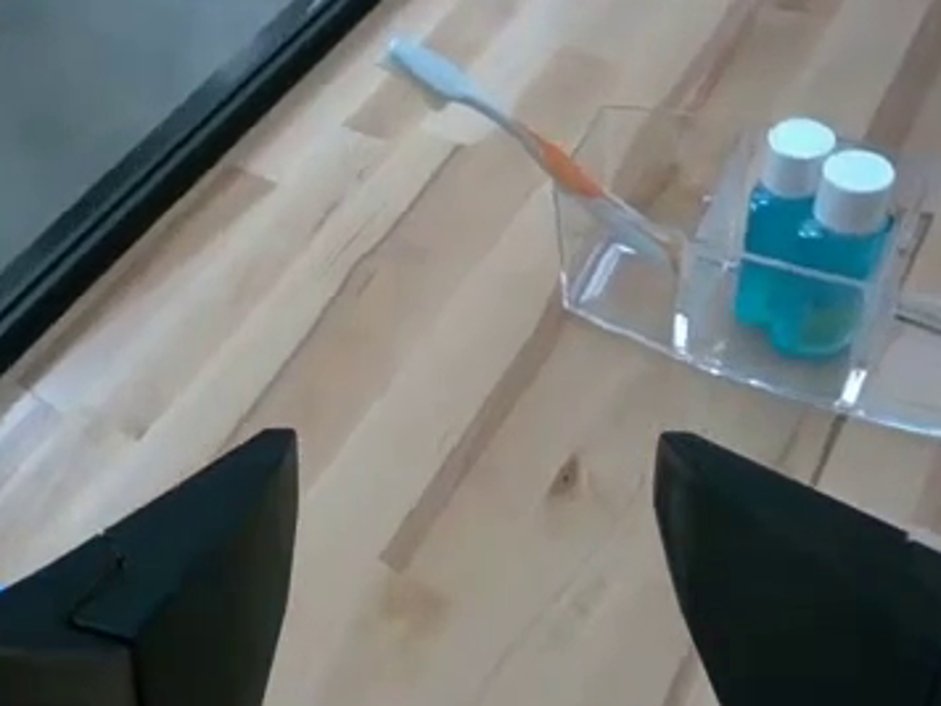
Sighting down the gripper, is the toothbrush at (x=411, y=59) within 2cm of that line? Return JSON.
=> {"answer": false}
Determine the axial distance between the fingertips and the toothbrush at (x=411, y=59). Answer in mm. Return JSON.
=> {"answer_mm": 202}
